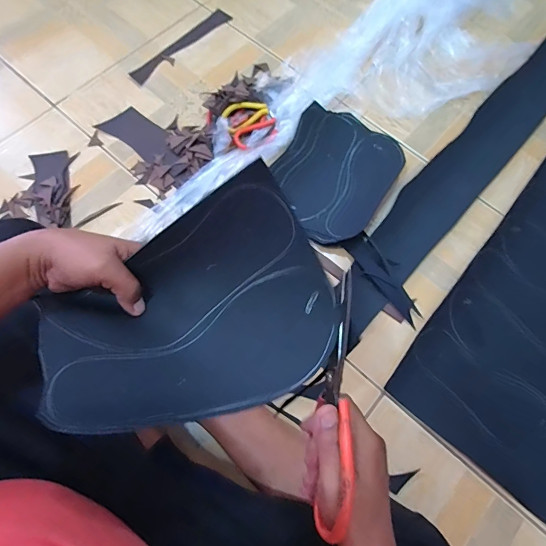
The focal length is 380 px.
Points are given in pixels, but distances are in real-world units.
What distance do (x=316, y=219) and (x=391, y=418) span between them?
33.8cm

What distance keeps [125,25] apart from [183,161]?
0.408 metres

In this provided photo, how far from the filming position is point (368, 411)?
0.571 meters

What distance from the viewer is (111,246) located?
0.337m

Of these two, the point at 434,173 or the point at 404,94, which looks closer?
the point at 434,173

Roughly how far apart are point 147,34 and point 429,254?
748 millimetres

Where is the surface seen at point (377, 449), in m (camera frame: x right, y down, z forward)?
(0.087, 0.148, 0.322)

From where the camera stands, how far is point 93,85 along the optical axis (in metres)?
0.769

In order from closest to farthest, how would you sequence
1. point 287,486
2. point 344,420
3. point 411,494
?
point 344,420
point 287,486
point 411,494

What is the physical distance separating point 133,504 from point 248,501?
0.129 meters

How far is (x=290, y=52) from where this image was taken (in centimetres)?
81.9

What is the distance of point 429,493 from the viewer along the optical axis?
0.532 meters

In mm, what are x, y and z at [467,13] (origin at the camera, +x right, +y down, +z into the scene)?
(424, -568, 841)

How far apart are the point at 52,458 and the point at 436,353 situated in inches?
20.90

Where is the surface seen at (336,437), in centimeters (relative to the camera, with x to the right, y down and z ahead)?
(4.9, 12.8, 29.9)

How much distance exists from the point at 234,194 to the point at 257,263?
64 mm

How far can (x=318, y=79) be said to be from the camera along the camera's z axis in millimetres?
747

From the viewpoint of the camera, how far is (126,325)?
34.3 cm

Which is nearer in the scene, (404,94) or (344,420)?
(344,420)

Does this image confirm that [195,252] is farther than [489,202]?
No

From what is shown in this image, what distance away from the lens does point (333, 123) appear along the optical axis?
733 millimetres

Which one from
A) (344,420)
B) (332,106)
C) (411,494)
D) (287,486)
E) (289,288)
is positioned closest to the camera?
(344,420)

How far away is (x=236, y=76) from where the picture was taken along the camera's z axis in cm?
78.1
